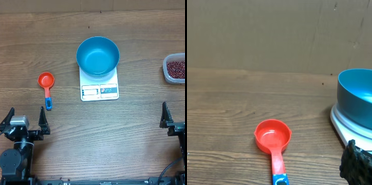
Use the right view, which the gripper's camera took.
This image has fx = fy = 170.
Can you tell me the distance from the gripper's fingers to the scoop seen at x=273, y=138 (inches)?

8.9 in in a straight line.

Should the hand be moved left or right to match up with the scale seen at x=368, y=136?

I'd say right.

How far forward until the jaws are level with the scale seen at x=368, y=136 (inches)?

6.6 in in the pointing direction.

